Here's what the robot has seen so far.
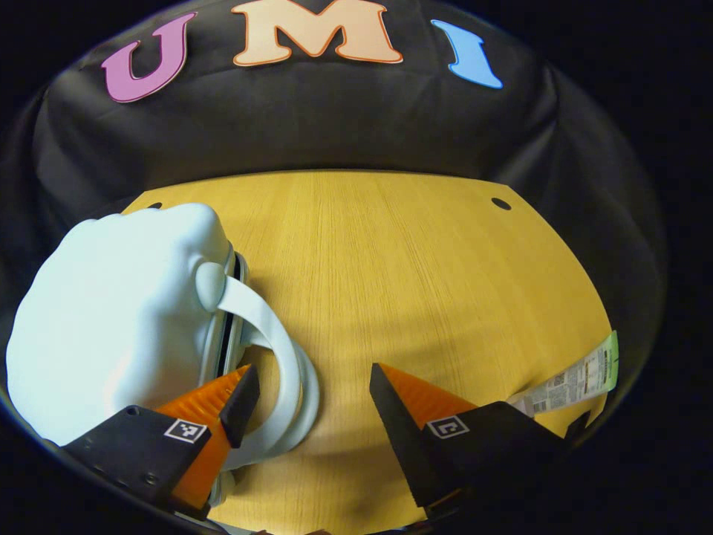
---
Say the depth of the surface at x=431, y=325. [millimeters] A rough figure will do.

Around 266 millimetres.

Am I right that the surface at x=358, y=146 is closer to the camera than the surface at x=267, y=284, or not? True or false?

False.

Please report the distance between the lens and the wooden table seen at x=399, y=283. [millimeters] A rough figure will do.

Around 309 millimetres.

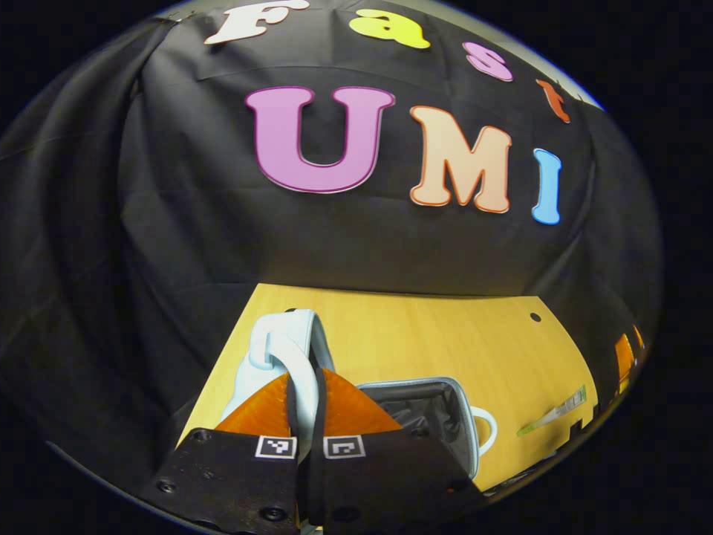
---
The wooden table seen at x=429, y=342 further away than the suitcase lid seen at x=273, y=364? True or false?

True.

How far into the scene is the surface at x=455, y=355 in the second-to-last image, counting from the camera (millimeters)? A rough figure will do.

Around 239 millimetres.

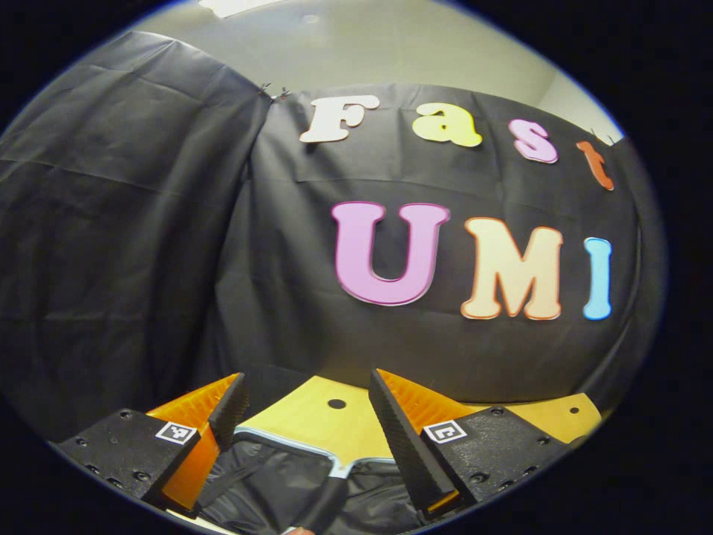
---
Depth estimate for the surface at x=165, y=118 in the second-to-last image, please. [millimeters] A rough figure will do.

Around 354 millimetres.

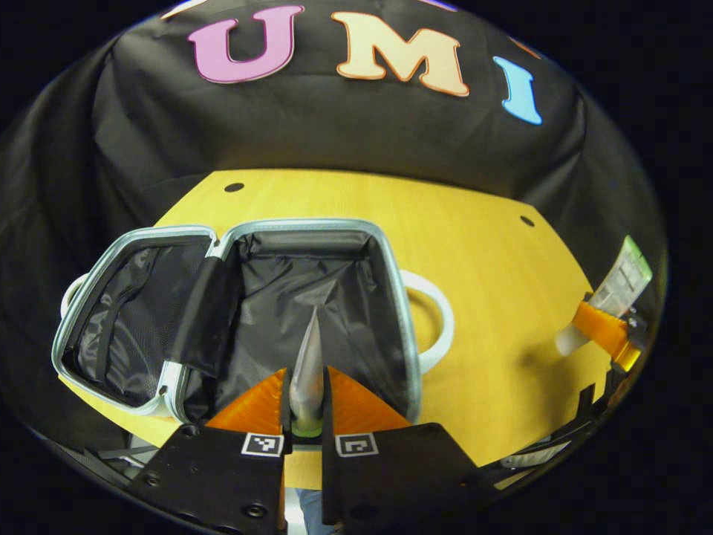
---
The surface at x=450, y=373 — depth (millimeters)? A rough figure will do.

Around 262 millimetres.

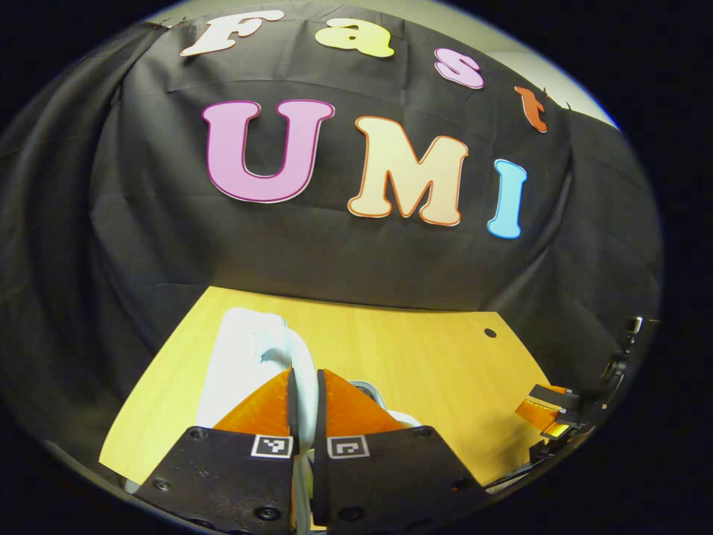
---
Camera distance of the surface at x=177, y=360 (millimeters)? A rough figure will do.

Around 396 millimetres.

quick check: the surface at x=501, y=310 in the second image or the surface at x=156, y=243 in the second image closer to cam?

The surface at x=156, y=243 in the second image.

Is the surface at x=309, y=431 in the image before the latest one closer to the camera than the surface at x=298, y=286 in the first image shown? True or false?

True.

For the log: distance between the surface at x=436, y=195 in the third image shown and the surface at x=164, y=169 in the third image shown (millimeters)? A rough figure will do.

Around 796 millimetres.

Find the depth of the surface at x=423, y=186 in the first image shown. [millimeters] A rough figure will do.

Around 533 millimetres.

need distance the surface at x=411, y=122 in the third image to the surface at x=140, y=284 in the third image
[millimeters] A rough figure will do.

Around 1018 millimetres.

